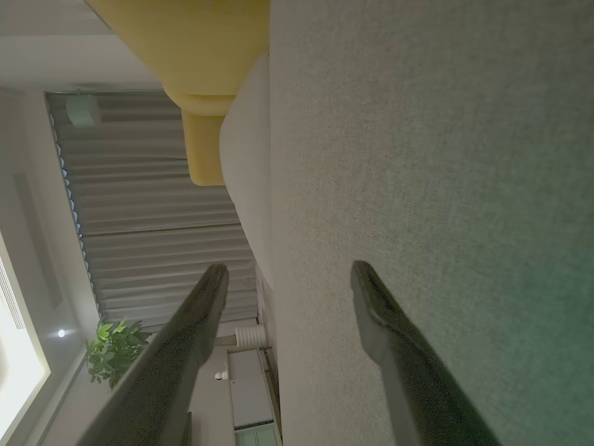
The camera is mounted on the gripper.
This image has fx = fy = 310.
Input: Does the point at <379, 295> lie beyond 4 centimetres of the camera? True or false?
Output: true
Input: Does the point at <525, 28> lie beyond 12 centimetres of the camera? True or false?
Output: false
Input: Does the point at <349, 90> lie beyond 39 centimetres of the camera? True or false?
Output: false
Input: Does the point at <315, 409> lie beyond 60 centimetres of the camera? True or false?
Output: false
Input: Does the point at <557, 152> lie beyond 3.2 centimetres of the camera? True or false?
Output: true
